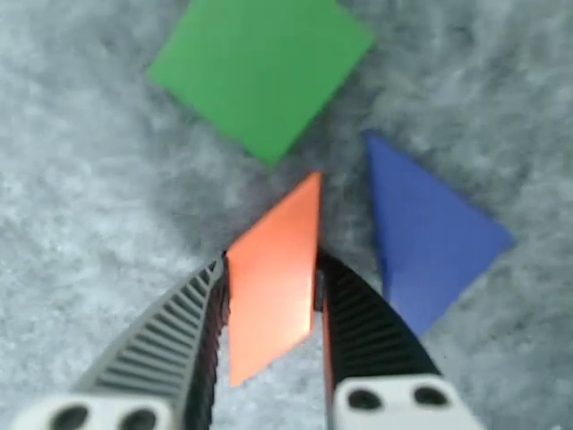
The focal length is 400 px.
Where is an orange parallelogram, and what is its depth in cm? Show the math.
Pixel: (273, 278)
Edges: (228, 276), (315, 281)
Size in pixels = sqrt((315 - 228)**2 + (281 - 276)**2) = 87 px
Real size ~ 2.5 cm
Distance = focal length * real size / size in pixels = 400 * 2.5 / 87 = 11.5 cm
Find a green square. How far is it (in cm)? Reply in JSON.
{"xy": [260, 67], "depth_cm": 8.8}
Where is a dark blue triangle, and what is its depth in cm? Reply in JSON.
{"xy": [425, 236], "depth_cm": 10.6}
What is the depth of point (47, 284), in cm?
12.1
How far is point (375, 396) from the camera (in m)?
0.075
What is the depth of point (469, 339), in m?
0.134
